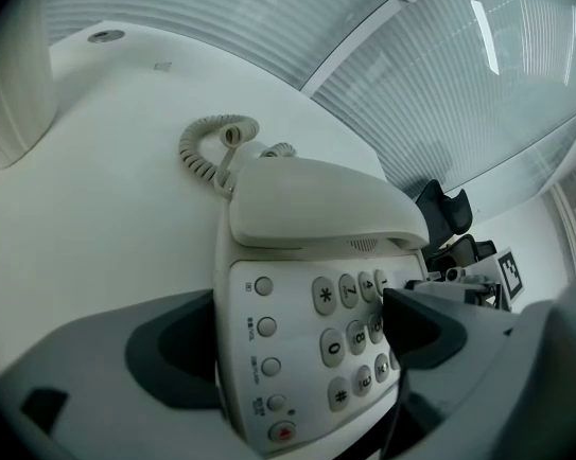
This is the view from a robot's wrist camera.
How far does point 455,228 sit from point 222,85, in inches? ~53.7 in
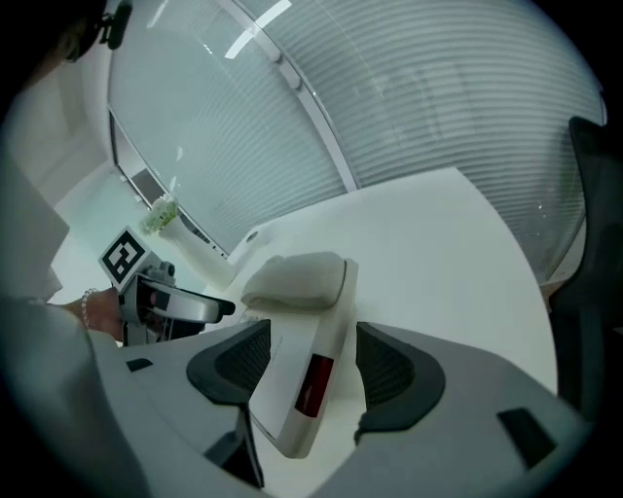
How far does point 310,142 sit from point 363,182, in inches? ~7.6 in
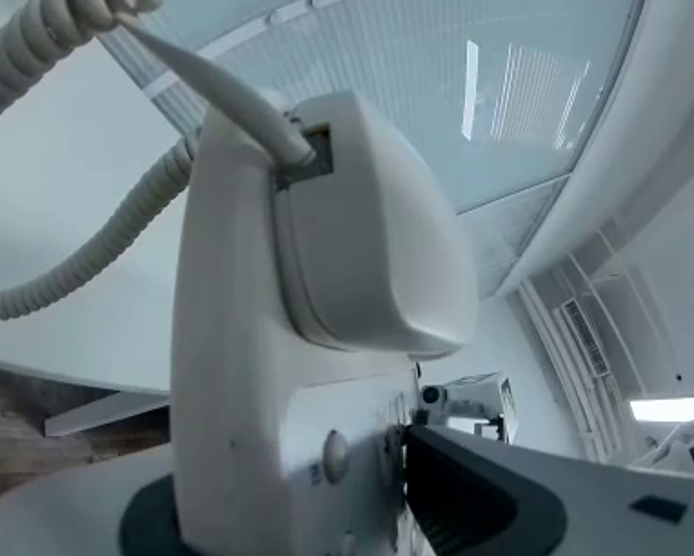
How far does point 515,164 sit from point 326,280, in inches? ~58.6 in
